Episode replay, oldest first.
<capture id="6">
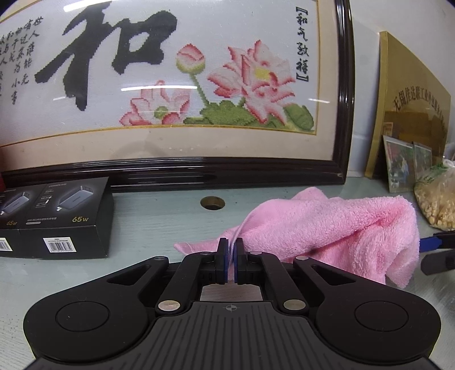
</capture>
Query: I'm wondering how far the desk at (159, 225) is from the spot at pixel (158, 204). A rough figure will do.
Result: 5 cm.
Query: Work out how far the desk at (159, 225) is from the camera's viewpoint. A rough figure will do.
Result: 25 cm.
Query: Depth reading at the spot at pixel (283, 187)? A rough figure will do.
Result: 37 cm.
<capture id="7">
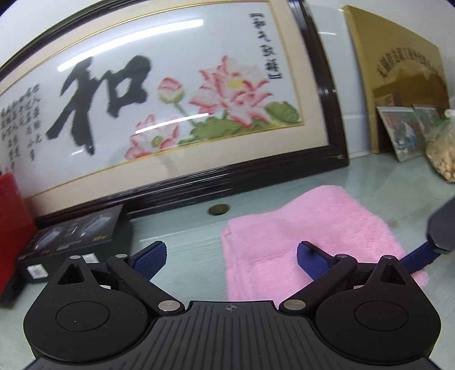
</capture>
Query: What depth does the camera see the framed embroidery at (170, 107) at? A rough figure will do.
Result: 33 cm.
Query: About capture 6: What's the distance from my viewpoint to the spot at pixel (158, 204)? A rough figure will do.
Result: 29 cm.
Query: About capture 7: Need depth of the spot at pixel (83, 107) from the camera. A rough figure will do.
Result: 29 cm.
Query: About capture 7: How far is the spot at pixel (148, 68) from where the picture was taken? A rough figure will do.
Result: 30 cm.
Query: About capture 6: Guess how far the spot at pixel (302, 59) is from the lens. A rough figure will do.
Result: 30 cm.
